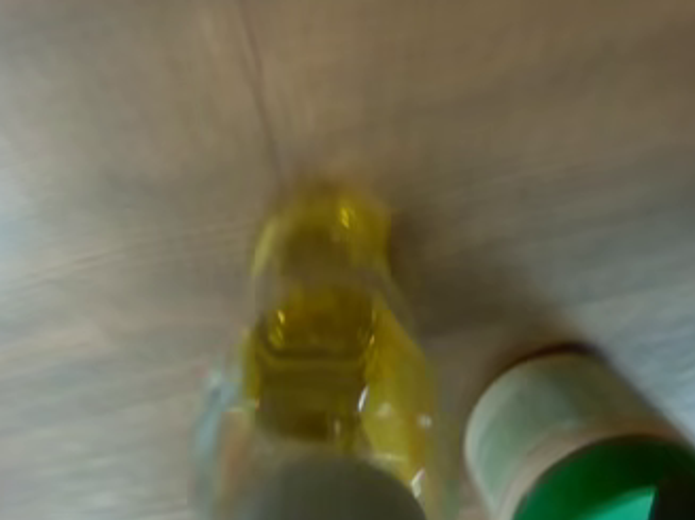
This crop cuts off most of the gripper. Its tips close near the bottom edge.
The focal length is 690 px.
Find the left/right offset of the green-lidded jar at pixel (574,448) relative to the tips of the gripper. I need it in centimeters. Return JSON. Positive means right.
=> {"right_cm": 6.9}
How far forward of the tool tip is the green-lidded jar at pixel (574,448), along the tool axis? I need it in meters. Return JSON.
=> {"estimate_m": 0.074}
